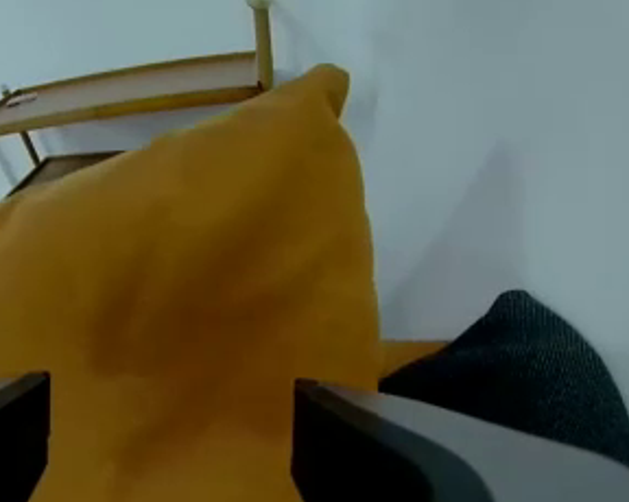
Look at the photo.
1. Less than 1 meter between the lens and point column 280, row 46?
yes
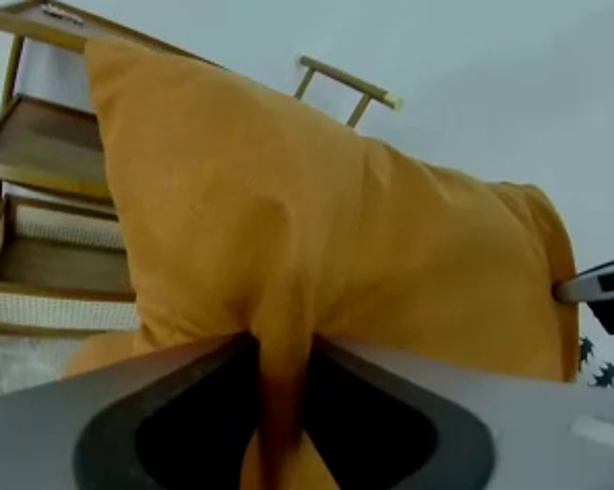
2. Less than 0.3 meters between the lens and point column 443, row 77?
no
